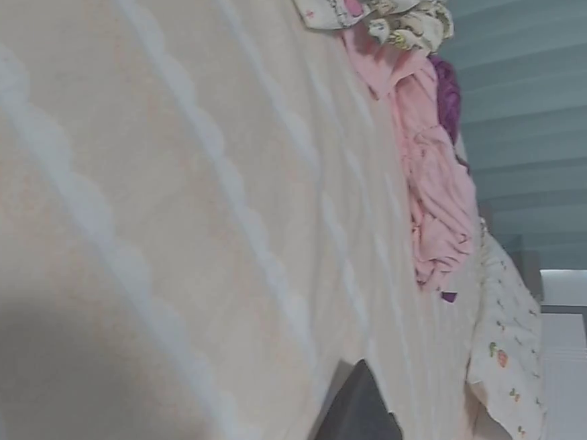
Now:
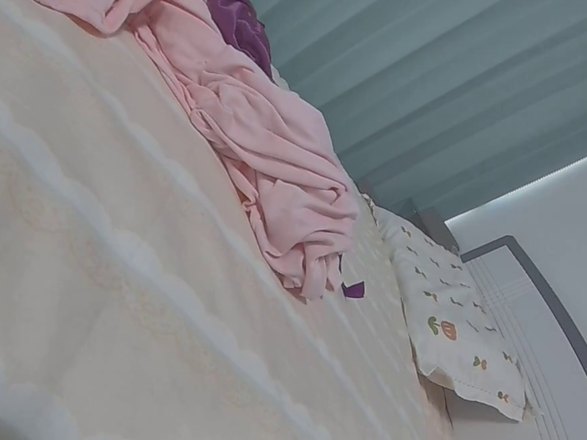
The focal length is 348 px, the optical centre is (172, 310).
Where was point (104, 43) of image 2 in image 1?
[377, 105]
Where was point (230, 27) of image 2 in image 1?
[444, 112]
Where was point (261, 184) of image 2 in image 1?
[426, 216]
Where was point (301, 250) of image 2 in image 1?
[434, 263]
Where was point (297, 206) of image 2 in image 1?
[441, 238]
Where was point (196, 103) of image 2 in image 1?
[408, 153]
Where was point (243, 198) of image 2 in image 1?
[413, 220]
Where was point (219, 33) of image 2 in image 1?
[436, 112]
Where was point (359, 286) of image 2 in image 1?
[453, 295]
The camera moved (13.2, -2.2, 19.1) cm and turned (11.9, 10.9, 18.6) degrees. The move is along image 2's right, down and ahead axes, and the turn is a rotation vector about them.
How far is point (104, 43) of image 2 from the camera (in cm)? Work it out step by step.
In image 1: (377, 105)
Lens distortion: too large to triangulate
Estimated depth ≈ 19.7 cm
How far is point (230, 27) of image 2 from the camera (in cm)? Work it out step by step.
In image 1: (444, 112)
Lens distortion: too large to triangulate
Estimated depth ≈ 23.3 cm
